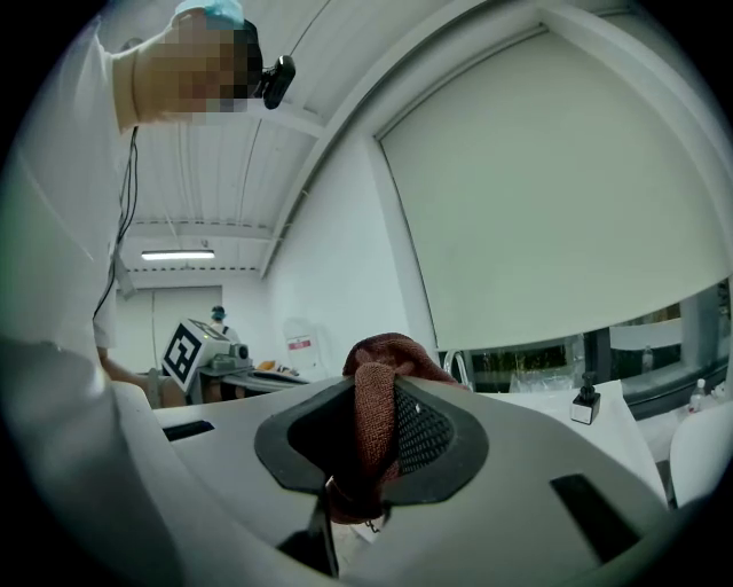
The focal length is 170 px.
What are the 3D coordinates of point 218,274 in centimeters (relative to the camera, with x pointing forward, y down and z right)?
(301.9, -35.4, -328.0)

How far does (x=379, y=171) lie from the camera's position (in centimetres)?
98.3

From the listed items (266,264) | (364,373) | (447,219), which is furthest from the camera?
(266,264)

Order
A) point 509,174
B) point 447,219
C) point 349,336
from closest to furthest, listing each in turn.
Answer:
1. point 509,174
2. point 447,219
3. point 349,336

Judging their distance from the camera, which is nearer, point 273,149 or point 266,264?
point 273,149

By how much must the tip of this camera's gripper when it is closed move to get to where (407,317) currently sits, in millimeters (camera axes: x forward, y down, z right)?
(689, 69, 181)

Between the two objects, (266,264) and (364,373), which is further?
(266,264)

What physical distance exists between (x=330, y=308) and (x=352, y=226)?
2.100ft

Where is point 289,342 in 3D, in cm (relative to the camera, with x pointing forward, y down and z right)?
(133.3, 42.7, -67.4)

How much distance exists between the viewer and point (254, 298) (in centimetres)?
339.0

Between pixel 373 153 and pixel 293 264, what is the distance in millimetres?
1474

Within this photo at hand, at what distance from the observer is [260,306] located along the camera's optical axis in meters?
3.42

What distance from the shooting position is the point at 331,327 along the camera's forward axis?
1324 millimetres

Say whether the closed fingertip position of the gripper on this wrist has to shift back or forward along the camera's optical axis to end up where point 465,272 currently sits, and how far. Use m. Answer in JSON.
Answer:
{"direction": "forward", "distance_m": 0.624}

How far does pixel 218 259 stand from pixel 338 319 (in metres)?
3.21

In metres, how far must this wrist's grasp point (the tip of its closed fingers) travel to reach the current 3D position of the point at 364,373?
0.01

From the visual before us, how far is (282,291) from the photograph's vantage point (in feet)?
7.82

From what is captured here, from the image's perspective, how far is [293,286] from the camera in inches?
77.88

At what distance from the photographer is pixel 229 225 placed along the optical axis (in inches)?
78.19

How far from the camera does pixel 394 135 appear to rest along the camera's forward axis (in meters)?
0.98

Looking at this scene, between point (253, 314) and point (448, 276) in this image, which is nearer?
point (448, 276)

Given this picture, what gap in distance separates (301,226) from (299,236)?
0.390ft

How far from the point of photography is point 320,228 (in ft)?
4.70

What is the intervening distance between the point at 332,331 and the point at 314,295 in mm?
416

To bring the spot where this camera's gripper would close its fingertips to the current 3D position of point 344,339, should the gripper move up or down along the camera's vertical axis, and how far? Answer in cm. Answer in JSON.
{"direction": "down", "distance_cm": 29.7}

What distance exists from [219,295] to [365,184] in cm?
391.0

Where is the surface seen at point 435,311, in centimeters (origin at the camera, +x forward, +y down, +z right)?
(85.8, 10.5, 33.9)
